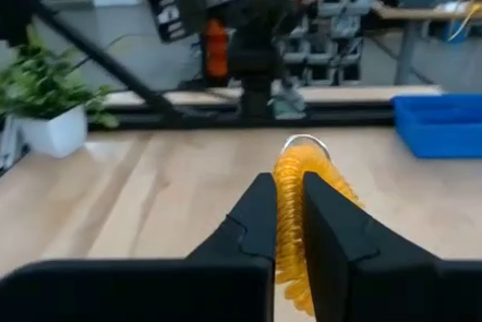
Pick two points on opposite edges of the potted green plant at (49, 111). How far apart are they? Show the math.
True size ≈ 14.6 cm
Endpoints: (3, 70), (83, 142)
Size in pixels = √((83 − 3)² + (142 − 70)²) = 108 px
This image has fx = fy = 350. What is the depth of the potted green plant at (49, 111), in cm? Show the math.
Depth = focal length × true size ÷ size in pixels = 350 × 14.6 ÷ 108 = 47.3 cm
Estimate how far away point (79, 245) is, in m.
0.372
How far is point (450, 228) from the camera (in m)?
0.379
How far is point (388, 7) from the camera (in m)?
2.112
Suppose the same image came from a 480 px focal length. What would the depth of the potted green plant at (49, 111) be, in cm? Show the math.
Depth = focal length × true size ÷ size in pixels = 480 × 14.6 ÷ 108 = 64.9 cm
